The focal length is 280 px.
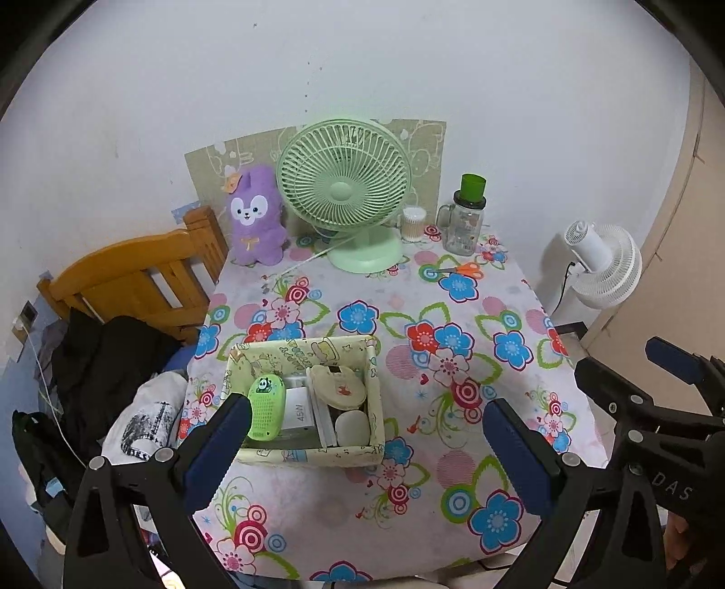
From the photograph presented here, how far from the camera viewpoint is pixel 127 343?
66.8 centimetres

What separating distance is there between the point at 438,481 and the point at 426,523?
2.46 inches

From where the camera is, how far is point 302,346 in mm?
366

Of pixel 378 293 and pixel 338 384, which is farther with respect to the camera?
pixel 378 293

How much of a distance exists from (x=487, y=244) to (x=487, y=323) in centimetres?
26.3

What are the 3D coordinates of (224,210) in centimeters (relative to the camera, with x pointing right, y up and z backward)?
(-35.1, 26.4, -59.8)

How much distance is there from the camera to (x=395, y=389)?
1.361 ft

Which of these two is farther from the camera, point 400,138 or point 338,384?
point 400,138

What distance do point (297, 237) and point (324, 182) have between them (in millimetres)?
318

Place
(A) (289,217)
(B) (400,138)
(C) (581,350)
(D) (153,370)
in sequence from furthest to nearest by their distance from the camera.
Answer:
(C) (581,350) → (D) (153,370) → (A) (289,217) → (B) (400,138)

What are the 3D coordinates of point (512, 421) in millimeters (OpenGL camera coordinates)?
(54, -39, -88)

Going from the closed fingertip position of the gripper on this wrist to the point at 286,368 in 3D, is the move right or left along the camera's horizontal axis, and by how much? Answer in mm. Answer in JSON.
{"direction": "left", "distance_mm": 116}

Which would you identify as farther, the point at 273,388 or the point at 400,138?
the point at 400,138

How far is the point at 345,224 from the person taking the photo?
1.524 feet

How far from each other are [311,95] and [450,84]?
294 millimetres

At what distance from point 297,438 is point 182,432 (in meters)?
0.22

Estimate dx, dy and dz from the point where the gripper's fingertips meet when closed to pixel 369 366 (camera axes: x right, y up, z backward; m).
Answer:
(0.006, -0.027, -0.210)

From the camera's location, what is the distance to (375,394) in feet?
1.03

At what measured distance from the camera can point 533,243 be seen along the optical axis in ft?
2.58

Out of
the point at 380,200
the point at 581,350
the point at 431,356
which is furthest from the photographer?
the point at 581,350

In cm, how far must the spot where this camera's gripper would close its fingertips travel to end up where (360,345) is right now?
24.0

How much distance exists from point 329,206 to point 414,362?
28.7 cm

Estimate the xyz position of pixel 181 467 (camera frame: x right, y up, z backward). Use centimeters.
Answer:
(-5.7, -4.7, -6.3)

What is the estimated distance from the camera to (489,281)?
560mm

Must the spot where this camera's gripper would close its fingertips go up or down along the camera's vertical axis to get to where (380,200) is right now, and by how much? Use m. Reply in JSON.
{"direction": "up", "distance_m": 0.217}

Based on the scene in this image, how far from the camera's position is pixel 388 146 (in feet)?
1.15

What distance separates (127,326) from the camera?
70.5 centimetres
